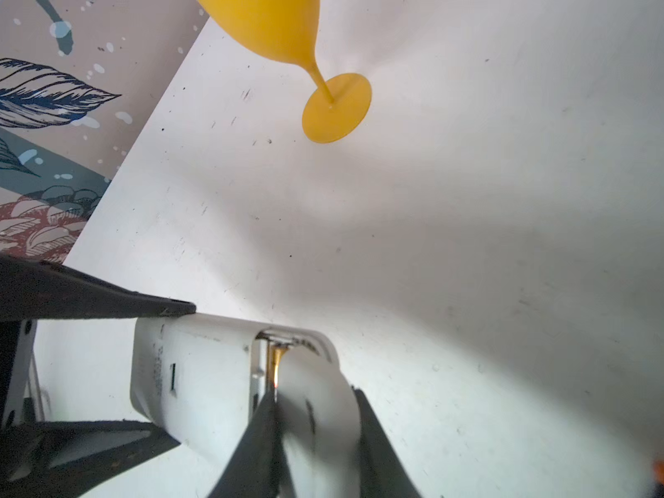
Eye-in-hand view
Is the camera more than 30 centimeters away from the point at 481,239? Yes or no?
No.
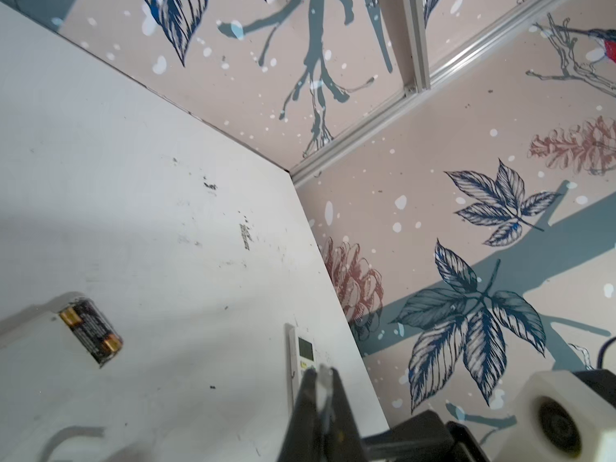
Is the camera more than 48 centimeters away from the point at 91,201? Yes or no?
No.
